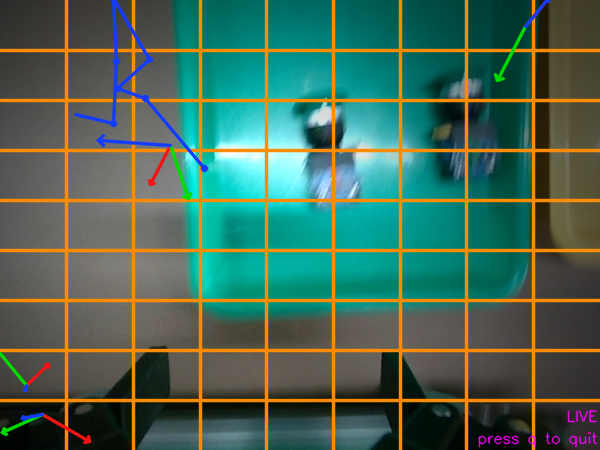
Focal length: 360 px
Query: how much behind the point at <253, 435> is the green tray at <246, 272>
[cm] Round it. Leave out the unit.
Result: 5
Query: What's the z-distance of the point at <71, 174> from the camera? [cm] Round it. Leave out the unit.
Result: 27
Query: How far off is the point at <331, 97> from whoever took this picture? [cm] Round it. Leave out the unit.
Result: 28
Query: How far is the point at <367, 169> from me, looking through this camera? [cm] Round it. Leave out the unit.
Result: 28
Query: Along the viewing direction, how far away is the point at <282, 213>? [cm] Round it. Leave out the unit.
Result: 28
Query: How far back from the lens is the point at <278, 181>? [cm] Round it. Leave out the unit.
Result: 28
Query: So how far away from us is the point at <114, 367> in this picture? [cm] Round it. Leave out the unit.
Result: 29
